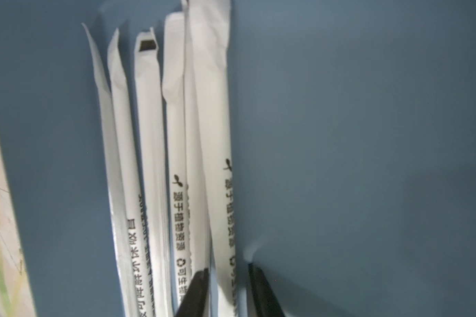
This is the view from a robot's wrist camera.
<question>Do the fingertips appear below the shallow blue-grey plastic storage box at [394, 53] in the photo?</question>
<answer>Yes.</answer>
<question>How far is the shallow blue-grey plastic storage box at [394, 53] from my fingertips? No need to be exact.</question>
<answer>It's 10 cm.</answer>
